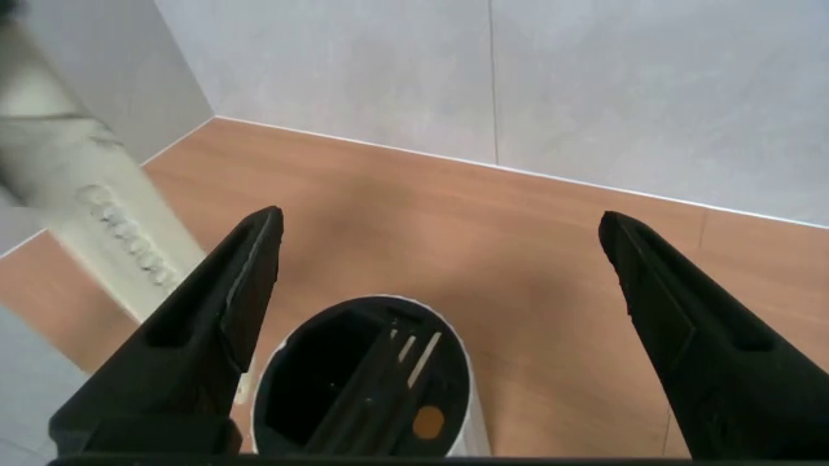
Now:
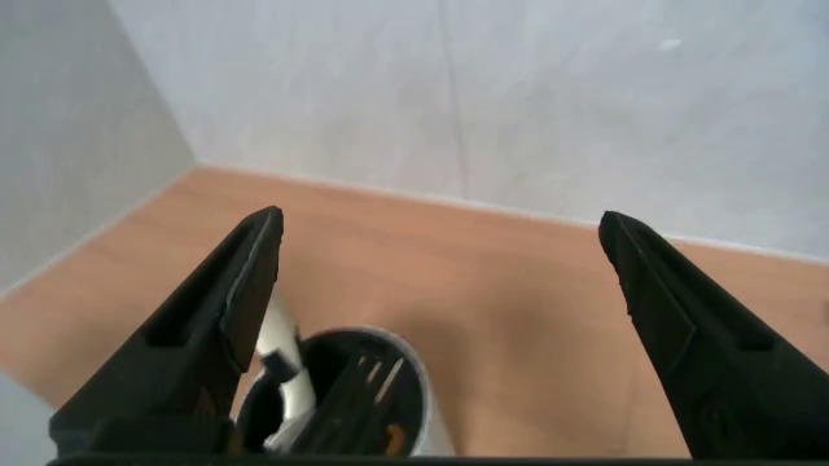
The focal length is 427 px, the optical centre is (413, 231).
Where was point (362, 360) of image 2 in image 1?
[393, 333]
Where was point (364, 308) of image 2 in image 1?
[389, 274]
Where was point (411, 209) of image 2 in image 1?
[437, 171]
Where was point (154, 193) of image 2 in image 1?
[171, 148]
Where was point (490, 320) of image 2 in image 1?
[521, 291]
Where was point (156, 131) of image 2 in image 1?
[172, 83]
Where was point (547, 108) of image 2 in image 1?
[597, 63]
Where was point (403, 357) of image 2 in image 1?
[440, 332]
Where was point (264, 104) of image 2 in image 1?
[285, 55]
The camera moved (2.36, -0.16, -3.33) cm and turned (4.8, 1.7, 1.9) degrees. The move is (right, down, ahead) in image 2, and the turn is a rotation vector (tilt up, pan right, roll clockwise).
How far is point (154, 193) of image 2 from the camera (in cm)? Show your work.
Same point in image 1: (171, 148)
Lens distortion: small
With the camera's turn undone = (171, 148) rotated by (-4.8, -1.7, -1.9) degrees = (155, 192)
Shift in x = 155 - 154 = 1 px, too small to triangulate
Depth by eye: about 107.2 cm
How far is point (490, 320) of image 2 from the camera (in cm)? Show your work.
Same point in image 1: (521, 291)
Lens distortion: small
With the camera's turn undone = (521, 291) rotated by (-4.8, -1.7, -1.9) degrees = (512, 324)
Shift in x = 512 - 490 = 22 px
Pixels from centre = 512 - 413 = 99 px
Depth = (focal length * move right - pixels from centre * move ahead) / shift = (427 * 2.36 - 99 * (-3.33)) / 22 = (1007.72 - (-329.67)) / 22 = 1337.39 / 22 = 60.8 cm
